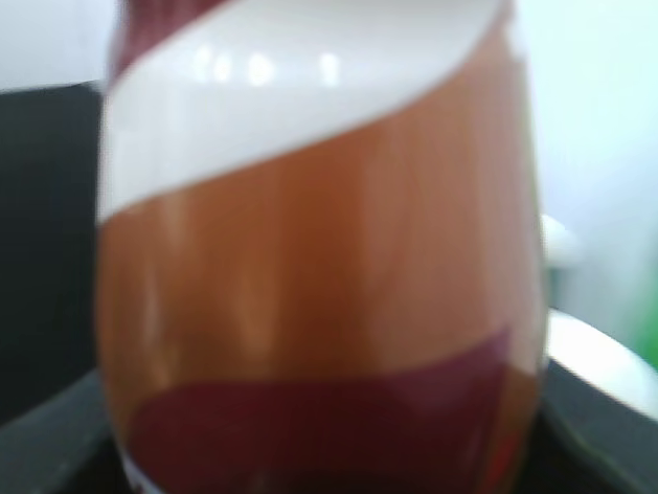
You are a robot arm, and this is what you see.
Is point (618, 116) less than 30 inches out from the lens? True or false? true
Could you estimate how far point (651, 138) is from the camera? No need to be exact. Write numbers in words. thirteen inches
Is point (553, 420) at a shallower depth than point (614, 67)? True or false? true
